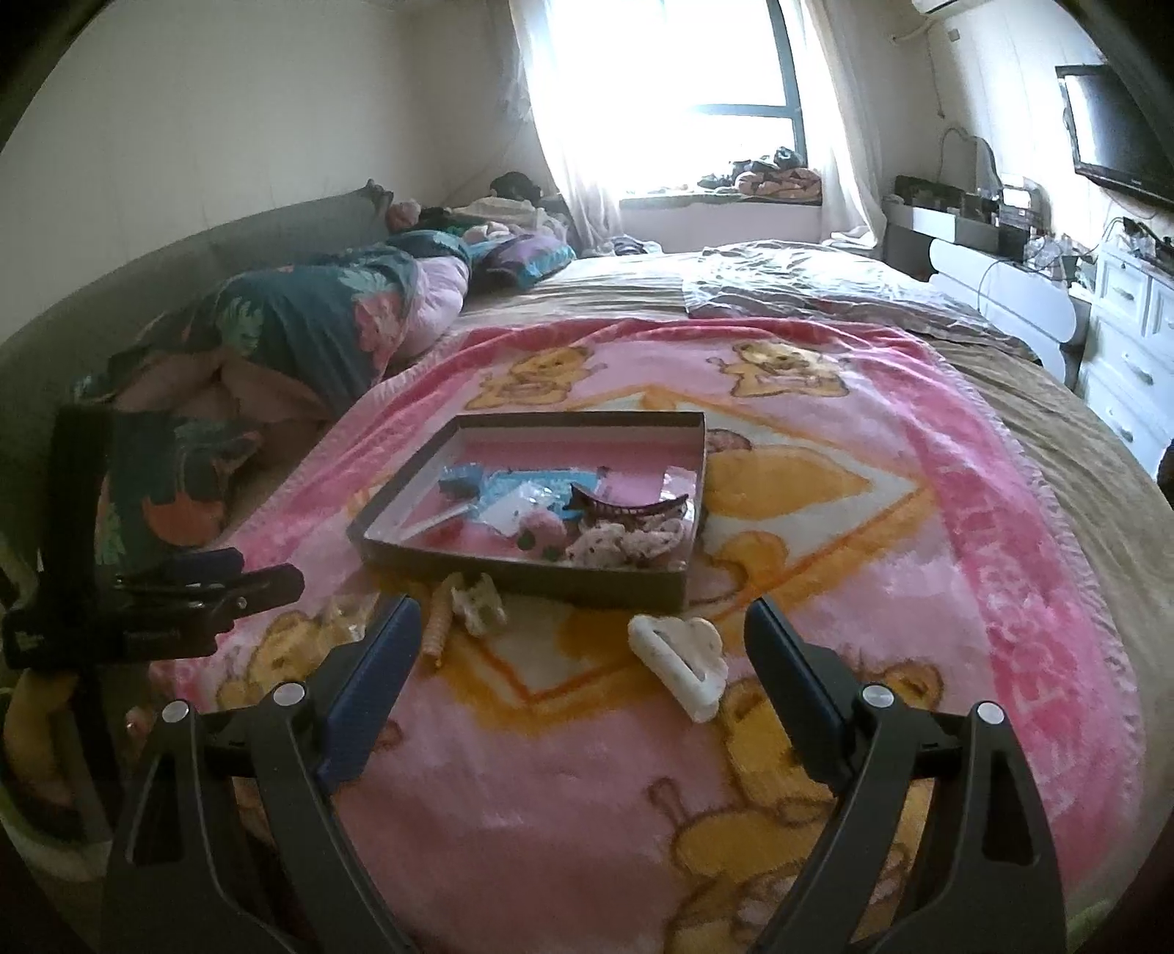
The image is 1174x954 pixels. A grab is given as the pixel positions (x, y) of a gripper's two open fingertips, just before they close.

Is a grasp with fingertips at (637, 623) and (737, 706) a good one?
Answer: Yes

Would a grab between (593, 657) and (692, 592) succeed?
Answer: No

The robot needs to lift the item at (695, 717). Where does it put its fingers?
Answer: [[632, 702], [733, 626]]

